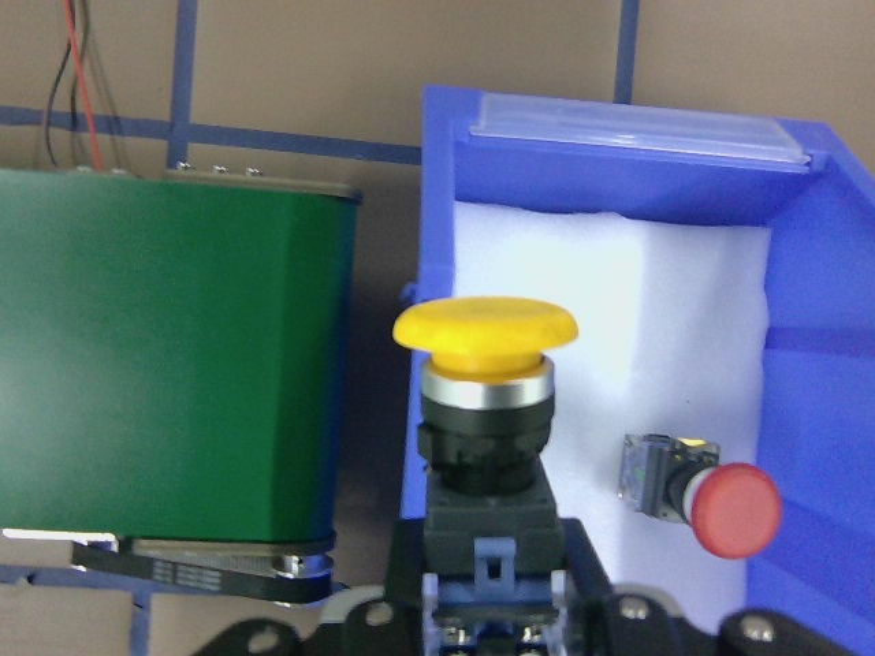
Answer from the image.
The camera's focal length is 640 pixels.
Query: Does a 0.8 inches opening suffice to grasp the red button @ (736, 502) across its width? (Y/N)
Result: N
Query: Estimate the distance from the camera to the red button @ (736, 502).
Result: 9.7 inches, roughly.
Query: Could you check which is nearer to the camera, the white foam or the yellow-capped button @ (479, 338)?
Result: I'd say the yellow-capped button.
